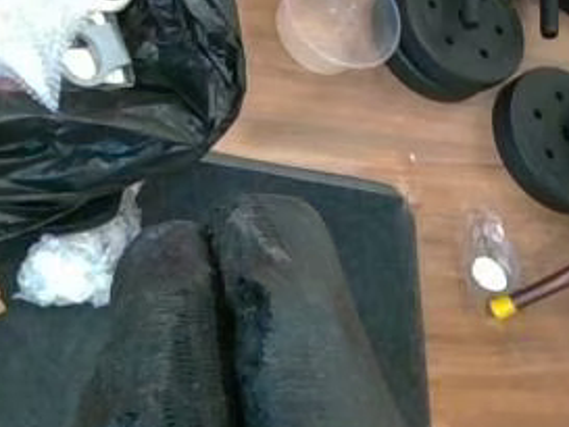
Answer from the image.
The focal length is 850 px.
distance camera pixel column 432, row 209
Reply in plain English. It's 114.7 cm away.
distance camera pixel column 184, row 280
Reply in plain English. It's 7.8 cm away.
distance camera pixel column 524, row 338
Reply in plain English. It's 116.6 cm away.
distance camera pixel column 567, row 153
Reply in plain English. It's 124.4 cm away.
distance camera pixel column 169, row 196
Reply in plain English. It's 96.0 cm away.
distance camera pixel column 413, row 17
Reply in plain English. It's 113.4 cm away.
